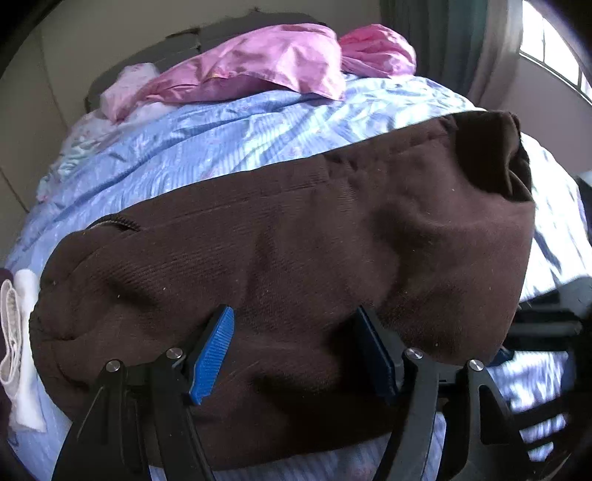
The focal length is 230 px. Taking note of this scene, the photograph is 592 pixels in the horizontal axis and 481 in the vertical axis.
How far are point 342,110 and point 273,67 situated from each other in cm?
16.4

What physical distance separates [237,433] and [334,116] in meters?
0.384

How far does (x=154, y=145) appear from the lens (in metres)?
0.298

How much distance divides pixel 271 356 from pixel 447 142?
26.0 centimetres

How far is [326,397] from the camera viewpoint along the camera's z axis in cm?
8.9

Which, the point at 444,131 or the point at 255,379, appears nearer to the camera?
the point at 255,379

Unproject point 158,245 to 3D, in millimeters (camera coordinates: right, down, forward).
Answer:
(-82, -4, 120)

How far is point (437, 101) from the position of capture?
0.394 meters

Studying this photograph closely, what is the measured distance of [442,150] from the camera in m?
0.182

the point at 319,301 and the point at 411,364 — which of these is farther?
the point at 319,301

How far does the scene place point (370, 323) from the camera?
0.094 m

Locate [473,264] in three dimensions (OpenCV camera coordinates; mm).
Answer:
(117, 9, 113)

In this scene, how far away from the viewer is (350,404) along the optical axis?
8.6cm

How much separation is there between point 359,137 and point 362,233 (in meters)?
0.198

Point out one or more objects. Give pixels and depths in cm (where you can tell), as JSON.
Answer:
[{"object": "dark brown pants", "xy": [296, 236], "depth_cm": 13.7}, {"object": "blue striped bed sheet", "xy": [222, 133], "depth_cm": 28.9}, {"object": "white folded cloth", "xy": [19, 333]}, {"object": "pink cover", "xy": [266, 66], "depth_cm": 32.2}]

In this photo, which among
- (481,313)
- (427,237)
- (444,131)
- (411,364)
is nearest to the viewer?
(411,364)

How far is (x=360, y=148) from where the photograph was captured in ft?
0.596

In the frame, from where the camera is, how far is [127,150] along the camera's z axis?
303 millimetres
